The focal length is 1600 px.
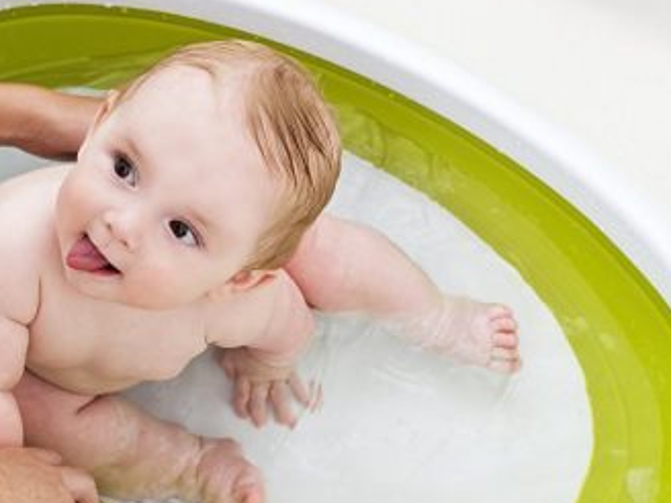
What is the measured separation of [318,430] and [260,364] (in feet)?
0.26

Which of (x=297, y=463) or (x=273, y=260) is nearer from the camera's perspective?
(x=273, y=260)

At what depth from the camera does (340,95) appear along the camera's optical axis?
1425mm

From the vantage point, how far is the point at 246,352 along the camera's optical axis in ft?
4.30

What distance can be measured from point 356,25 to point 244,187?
0.40 m

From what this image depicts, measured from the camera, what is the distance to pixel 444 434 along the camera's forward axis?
1.35m

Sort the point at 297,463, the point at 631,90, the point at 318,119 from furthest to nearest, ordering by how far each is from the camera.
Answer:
the point at 631,90 > the point at 297,463 > the point at 318,119

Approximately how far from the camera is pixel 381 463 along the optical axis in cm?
134

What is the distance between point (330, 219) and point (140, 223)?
30cm

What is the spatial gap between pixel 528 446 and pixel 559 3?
2.00 feet

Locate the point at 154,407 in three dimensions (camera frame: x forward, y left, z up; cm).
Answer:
(130, 15, -13)

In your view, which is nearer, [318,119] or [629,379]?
[318,119]

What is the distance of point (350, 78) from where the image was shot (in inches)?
55.7

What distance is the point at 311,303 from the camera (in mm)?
1335

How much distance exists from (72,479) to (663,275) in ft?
1.72

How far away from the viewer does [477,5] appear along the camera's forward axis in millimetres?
1763

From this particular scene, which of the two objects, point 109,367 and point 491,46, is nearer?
point 109,367

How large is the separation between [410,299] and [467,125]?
0.55 feet

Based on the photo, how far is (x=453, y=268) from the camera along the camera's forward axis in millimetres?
1407

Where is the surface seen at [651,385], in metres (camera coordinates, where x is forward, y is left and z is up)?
(1.35, -0.26, -0.11)

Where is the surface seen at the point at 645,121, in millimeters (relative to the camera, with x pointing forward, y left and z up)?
(1684, -319, 134)

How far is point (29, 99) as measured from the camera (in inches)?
49.7

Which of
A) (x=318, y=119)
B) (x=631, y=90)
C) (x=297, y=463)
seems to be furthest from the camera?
(x=631, y=90)
